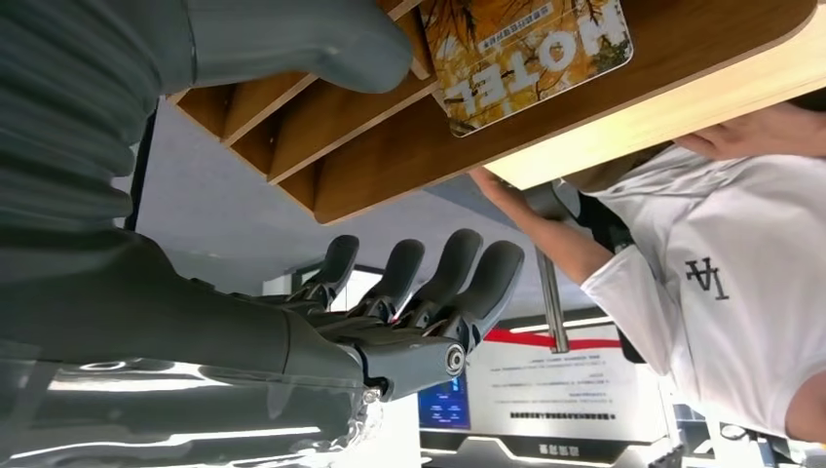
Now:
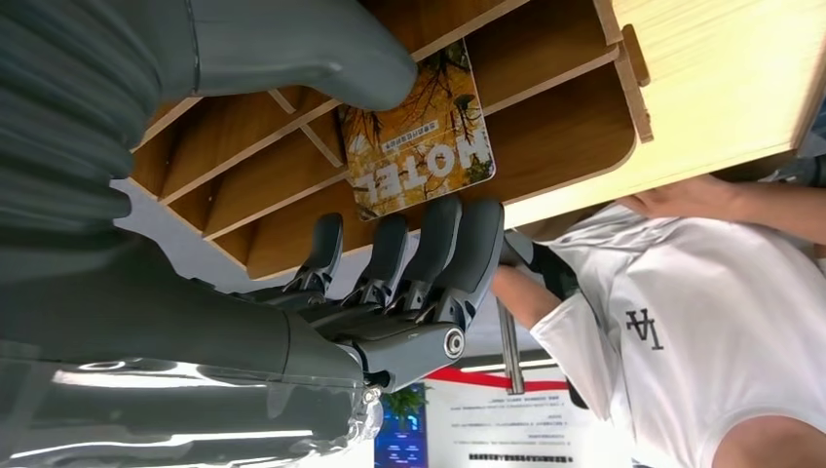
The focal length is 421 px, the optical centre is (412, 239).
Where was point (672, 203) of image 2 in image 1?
[745, 139]
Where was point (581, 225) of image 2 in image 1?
[635, 172]
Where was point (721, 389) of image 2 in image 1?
[796, 339]
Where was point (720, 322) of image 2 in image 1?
[796, 267]
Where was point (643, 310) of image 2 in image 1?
[705, 259]
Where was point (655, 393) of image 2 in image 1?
[719, 345]
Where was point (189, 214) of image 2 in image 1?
[253, 156]
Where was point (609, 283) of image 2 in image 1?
[666, 232]
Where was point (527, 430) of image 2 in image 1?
[568, 389]
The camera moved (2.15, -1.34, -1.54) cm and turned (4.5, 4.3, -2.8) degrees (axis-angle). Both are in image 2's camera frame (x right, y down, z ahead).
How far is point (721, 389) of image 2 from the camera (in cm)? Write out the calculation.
In image 1: (796, 339)
Lens distortion: small
Without the rotation = (796, 339) rotated by (-4.5, -4.3, 2.8) degrees = (744, 385)
Shift in x = 744 - 721 = 23 px
Pixels from centre = 744 - 412 = 332 px
Depth = (focal length * move right - pixels from centre * move ahead) / shift = (421 * 2.15 - 332 * (-1.54)) / 23 = (905.15 - (-511.28)) / 23 = 1416.43 / 23 = 61.6 cm
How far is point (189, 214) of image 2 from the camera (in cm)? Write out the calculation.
In image 1: (253, 156)
Lens distortion: small
Without the rotation = (253, 156) rotated by (-4.5, -4.3, 2.8) degrees = (222, 179)
Shift in y = 179 - 214 = -35 px
Pixels from centre = 179 - 239 = -60 px
Depth = (focal length * move down - pixels from centre * move ahead) / shift = (421 * (-1.34) - (-60) * (-1.54)) / (-35) = (-564.14 - 92.4) / (-35) = -656.54 / (-35) = 18.8 cm
